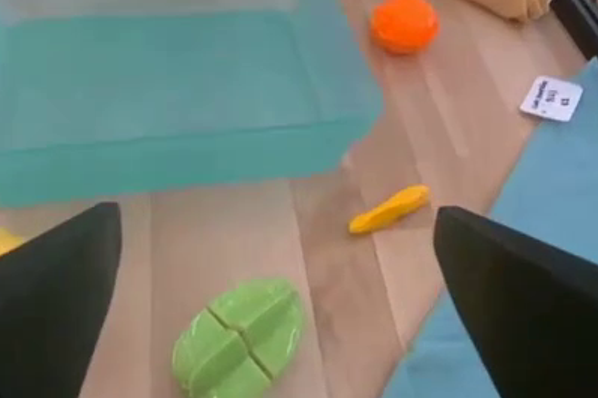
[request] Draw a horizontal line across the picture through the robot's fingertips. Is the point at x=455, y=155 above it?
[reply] Yes.
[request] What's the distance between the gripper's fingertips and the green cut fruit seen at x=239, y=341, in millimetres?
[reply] About 144 millimetres.
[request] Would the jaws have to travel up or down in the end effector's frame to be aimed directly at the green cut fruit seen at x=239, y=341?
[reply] Down.
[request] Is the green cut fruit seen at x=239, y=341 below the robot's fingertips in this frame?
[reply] Yes.
